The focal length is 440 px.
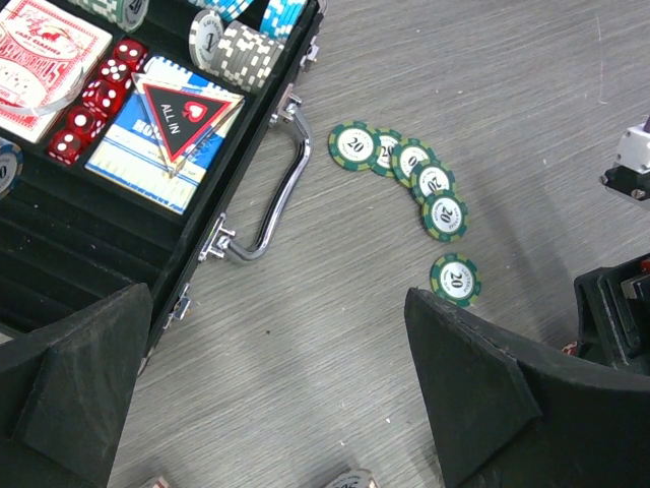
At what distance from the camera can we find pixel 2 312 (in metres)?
0.223

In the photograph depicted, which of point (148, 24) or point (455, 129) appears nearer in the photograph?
point (148, 24)

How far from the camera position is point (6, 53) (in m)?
0.253

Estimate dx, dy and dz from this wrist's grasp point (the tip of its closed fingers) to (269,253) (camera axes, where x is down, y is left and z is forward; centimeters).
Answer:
(-1.2, 2.1, 15.0)

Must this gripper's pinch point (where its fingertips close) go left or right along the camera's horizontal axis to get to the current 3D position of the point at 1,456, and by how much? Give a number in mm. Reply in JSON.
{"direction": "left", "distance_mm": 36}

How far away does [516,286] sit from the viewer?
13.64 inches

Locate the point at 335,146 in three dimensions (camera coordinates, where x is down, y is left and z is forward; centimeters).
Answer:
(-7.2, -0.7, 32.9)

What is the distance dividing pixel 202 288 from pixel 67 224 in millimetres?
92

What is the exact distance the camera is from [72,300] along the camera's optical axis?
0.248 metres

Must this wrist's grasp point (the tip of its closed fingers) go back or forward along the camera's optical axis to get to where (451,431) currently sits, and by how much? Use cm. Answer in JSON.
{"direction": "back", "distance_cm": 3.4}

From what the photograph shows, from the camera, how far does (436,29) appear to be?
1.274 ft

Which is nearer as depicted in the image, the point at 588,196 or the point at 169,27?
the point at 169,27

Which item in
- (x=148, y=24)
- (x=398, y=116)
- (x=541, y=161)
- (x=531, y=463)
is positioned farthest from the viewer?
(x=541, y=161)

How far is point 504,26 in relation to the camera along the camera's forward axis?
411 mm

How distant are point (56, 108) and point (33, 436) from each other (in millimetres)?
243

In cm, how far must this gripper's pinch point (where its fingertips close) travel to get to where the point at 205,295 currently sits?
14.5

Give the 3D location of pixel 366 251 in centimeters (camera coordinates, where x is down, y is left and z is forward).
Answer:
(0.5, -2.9, 31.9)

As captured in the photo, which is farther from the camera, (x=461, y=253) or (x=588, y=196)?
(x=588, y=196)

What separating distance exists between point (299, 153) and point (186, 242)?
0.116m

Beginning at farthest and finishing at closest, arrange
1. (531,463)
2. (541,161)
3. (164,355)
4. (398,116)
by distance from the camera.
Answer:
1. (541,161)
2. (398,116)
3. (164,355)
4. (531,463)

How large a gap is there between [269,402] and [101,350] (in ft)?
0.609

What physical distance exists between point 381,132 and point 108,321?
275 millimetres

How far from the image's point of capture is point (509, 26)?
412 mm

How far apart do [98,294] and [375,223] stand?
0.634ft

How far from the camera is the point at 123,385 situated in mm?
120

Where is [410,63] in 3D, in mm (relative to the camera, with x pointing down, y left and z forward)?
(-150, -70, 372)

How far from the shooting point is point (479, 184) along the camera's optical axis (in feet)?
1.182
